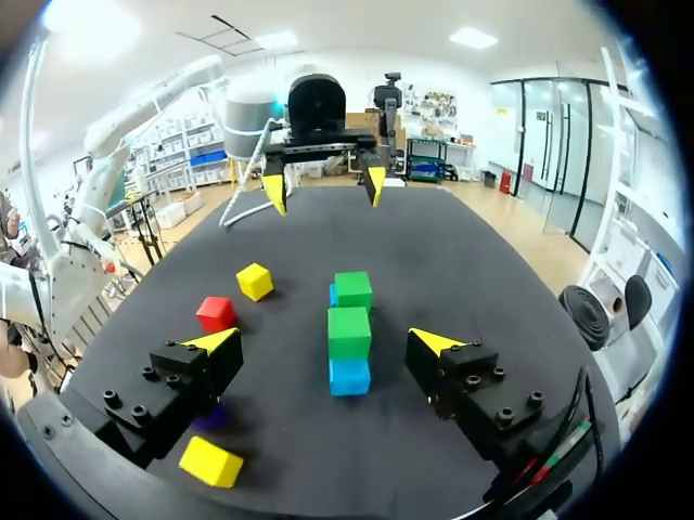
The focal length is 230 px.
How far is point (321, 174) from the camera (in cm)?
394.2
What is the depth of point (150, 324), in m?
0.217
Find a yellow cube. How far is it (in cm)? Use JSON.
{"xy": [254, 278], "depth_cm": 25.5}
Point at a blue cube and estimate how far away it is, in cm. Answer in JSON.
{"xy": [350, 376], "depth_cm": 15.1}
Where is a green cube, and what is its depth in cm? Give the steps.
Position in the image: (348, 322)
Opposite edges: (327, 334), (370, 333)
Size in the image = √((370 - 327)² + (334 - 333)²) = 43 px
Actual size ≈ 2.9 cm
Distance from the camera = focal length × actual size / size in the image = 230 × 2.9 / 43 = 15.5 cm
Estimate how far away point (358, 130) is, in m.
0.255
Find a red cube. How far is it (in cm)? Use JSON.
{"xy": [215, 314], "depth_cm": 20.4}
